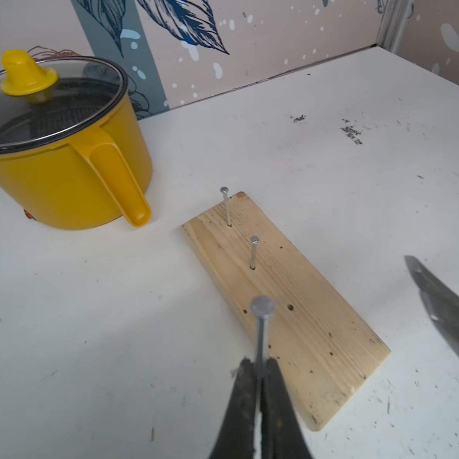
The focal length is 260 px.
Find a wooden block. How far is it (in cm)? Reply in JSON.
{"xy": [328, 351], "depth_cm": 19.8}
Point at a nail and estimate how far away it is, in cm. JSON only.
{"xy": [254, 240], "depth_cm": 24.3}
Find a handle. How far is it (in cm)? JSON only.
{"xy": [91, 142], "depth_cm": 22.6}
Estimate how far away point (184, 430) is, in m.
0.203
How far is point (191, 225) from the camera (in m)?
0.269
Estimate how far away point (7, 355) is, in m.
0.236
